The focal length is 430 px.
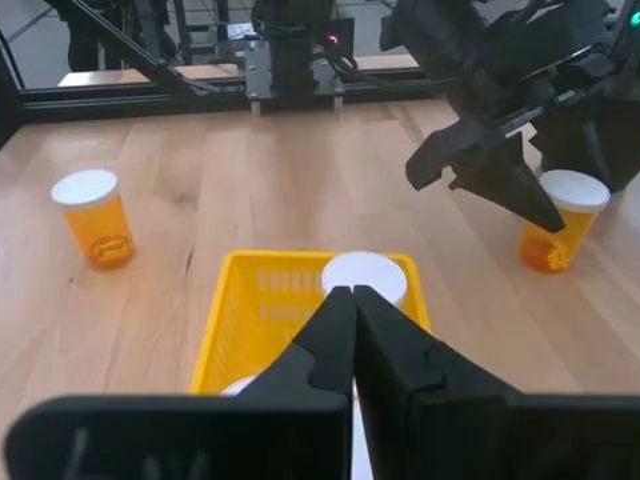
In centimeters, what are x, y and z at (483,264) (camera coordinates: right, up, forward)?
(12.7, -1.9, 34.0)

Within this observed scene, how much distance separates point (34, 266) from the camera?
1.089 ft

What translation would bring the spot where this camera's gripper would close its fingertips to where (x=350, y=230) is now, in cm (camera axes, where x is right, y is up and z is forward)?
(1.6, 2.7, 26.3)

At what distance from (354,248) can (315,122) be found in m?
0.244

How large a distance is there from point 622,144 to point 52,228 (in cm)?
50.0

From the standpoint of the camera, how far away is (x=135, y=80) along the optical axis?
0.623 m

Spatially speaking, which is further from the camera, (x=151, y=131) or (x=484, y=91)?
(x=151, y=131)

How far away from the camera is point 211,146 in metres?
0.488

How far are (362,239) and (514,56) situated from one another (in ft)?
0.561

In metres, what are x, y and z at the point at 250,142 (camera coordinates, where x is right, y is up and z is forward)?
(-0.081, 0.113, 0.498)

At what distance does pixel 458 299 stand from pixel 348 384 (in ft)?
0.878

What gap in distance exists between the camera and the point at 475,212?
394 mm

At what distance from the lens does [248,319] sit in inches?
10.72

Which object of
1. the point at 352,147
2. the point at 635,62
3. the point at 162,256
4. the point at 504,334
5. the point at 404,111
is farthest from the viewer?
the point at 404,111

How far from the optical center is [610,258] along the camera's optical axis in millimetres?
348

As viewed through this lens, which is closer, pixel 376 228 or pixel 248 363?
pixel 248 363

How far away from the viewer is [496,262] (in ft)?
1.124

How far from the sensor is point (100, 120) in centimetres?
54.0

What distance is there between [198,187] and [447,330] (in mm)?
268

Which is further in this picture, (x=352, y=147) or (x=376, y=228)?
(x=352, y=147)

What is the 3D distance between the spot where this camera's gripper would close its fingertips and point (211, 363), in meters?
0.126

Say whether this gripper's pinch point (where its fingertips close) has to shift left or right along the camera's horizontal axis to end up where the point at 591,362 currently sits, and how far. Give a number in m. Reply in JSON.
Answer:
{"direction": "right", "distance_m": 0.161}

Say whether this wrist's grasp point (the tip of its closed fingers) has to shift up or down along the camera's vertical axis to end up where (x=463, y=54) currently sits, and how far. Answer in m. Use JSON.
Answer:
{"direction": "up", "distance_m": 0.151}

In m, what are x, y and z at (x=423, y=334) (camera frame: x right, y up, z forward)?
(0.018, -0.017, 0.078)

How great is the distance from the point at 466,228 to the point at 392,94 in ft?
0.942

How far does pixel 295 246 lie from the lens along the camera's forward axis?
1.168ft

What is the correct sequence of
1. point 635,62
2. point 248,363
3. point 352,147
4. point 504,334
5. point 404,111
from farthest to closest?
point 404,111 > point 352,147 > point 635,62 > point 504,334 > point 248,363
